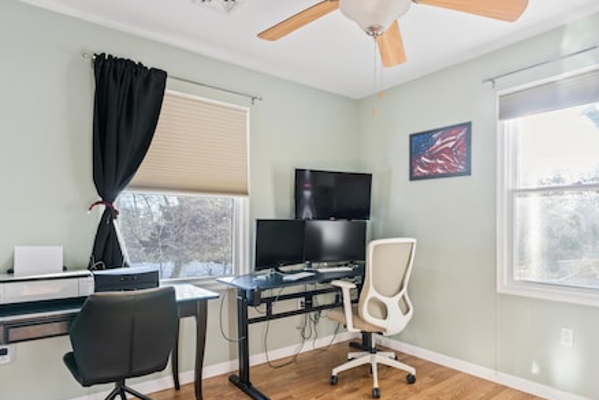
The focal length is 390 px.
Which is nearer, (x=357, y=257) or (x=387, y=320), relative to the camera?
(x=387, y=320)

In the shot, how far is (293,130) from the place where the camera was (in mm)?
3754

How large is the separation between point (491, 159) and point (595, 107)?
0.75 metres

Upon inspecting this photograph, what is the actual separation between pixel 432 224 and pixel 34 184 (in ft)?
9.49

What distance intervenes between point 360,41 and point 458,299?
220 cm

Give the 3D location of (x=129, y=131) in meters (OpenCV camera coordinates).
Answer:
(-1.13, -0.45, 2.84)

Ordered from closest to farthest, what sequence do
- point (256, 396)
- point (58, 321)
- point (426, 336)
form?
point (58, 321) < point (256, 396) < point (426, 336)

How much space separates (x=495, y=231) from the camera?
2.80 metres

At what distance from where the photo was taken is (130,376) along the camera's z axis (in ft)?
6.96

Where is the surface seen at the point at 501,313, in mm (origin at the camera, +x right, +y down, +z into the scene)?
(1546, 869, 2730)

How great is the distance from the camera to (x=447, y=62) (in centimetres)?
320

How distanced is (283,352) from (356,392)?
969mm

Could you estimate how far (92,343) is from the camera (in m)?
2.02

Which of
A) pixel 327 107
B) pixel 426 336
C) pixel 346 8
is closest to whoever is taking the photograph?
pixel 346 8

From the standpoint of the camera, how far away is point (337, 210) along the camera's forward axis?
368 cm

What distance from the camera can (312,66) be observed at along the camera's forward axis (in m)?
3.45

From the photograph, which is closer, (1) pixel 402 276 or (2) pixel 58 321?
(2) pixel 58 321

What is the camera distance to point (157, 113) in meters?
2.95

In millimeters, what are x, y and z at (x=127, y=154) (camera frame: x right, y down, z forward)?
(-1137, -294, 2824)

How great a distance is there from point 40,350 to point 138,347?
901 millimetres

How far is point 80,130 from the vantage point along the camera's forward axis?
2.78 metres

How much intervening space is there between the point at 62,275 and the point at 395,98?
120 inches

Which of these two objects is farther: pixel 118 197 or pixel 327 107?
pixel 327 107
